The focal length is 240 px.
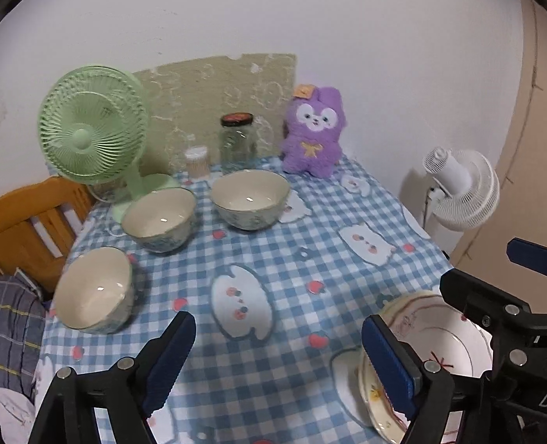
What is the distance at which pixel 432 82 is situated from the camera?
0.543 meters

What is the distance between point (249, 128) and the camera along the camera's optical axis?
0.479 m

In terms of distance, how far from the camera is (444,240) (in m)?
1.137

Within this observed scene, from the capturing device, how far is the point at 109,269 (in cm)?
27.2

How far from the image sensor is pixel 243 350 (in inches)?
9.66

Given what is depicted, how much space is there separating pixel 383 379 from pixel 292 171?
506mm

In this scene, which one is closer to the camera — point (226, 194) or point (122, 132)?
point (122, 132)

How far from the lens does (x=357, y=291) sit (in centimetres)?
30.7

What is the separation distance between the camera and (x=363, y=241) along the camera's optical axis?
38.5 cm

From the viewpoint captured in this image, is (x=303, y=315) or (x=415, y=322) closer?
(x=415, y=322)

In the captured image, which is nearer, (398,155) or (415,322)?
(415,322)

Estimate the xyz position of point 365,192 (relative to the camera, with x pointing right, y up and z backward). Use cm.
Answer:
(19.6, 6.7, -48.8)

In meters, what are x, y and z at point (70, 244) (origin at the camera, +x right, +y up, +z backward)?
(-0.647, -0.049, -0.561)

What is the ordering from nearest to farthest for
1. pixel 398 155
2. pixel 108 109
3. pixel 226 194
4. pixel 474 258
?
pixel 108 109 < pixel 226 194 < pixel 398 155 < pixel 474 258

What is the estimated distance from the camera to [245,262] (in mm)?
349

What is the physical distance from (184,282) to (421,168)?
858 millimetres

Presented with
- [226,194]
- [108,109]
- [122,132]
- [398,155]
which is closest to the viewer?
[108,109]

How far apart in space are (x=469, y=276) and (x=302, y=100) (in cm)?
51.3

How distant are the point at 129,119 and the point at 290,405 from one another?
16.81 inches

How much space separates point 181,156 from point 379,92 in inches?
22.02

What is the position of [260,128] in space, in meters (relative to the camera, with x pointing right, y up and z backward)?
(-0.033, 0.235, -0.567)

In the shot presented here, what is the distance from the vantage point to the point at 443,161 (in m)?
0.541

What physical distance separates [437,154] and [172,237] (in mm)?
705
